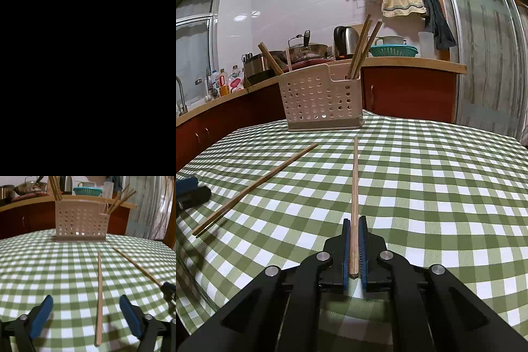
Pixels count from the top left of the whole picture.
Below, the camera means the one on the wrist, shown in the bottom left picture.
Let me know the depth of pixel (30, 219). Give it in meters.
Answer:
about 0.59 meters
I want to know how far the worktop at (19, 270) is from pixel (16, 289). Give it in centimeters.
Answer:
about 6 centimeters
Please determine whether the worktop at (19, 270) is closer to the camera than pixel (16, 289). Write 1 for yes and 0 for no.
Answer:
0
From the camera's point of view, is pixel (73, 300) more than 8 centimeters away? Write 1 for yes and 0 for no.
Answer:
1
